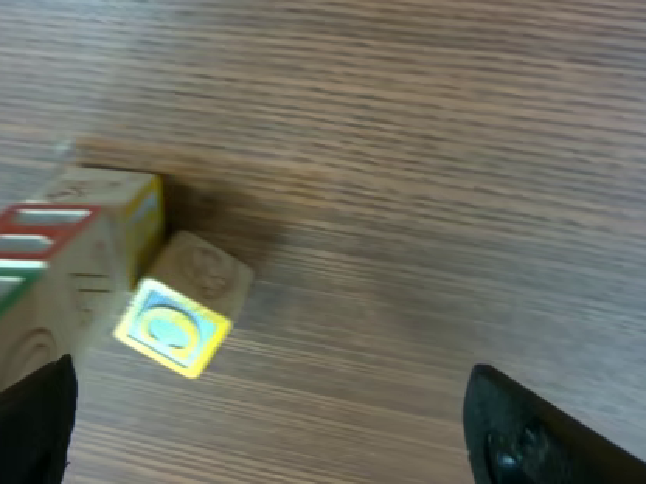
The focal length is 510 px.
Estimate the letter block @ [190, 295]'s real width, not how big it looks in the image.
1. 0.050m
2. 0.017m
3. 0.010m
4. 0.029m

4

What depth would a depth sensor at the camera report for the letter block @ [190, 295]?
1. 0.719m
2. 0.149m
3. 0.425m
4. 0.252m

2

